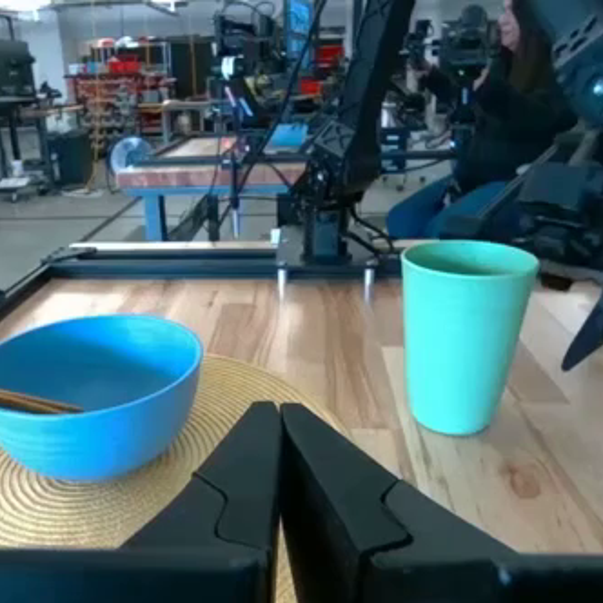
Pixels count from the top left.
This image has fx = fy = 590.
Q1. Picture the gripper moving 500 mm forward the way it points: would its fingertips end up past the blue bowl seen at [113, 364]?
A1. Yes.

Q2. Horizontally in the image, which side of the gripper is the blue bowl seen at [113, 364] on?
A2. Left.

